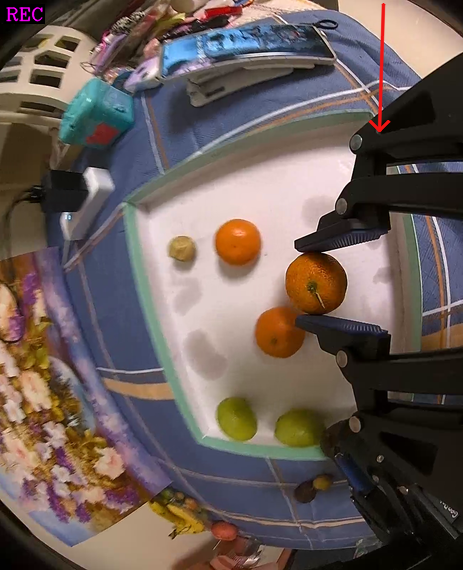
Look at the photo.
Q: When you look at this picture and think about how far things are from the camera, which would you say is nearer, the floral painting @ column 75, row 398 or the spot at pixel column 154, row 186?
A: The spot at pixel column 154, row 186.
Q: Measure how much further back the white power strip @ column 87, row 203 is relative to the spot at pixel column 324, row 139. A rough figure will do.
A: 8 cm.
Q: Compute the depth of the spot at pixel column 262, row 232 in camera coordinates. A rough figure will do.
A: 17 cm.
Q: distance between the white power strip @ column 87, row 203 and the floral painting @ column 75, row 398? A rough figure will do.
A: 33 cm.
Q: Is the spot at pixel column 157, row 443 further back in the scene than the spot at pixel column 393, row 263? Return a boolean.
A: True
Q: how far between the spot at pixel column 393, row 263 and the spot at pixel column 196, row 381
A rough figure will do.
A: 23 cm.
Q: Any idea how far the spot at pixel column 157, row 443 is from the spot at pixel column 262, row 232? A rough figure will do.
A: 40 cm.
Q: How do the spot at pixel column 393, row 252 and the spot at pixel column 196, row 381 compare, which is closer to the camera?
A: The spot at pixel column 393, row 252.
